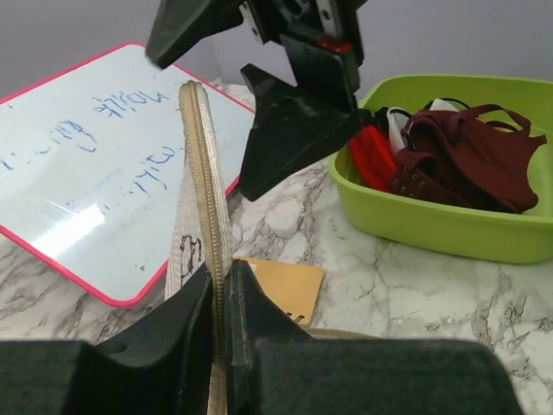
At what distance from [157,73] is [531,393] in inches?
24.58

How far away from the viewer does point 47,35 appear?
24.30 inches

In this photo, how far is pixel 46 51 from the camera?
621mm

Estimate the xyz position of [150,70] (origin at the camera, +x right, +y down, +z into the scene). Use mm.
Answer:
(-204, -220, 664)

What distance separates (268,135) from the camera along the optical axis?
0.829 feet

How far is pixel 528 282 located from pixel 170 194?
39.9 cm

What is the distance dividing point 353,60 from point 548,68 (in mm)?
647

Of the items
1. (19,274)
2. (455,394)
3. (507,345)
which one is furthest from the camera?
(19,274)

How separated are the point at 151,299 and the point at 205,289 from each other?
369 mm

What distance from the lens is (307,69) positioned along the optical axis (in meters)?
0.250

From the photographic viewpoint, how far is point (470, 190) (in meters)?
0.470

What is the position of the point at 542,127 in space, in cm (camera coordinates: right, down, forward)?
(38.8, -11.7, 64.7)

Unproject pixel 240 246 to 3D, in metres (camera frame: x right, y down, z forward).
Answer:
(-0.045, 0.047, 0.512)

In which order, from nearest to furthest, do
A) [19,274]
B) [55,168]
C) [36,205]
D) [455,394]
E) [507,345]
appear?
[455,394]
[507,345]
[36,205]
[55,168]
[19,274]

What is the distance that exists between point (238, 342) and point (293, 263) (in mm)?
397

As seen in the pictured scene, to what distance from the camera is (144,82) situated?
2.090ft

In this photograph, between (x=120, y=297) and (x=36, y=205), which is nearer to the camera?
(x=120, y=297)

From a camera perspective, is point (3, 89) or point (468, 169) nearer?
point (468, 169)

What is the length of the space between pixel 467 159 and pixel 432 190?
0.061 meters

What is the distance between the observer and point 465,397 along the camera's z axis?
3.2 centimetres

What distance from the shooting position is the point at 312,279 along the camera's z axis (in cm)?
44.7

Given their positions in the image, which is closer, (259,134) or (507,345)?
(259,134)

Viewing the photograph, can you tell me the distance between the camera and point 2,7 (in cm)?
55.2
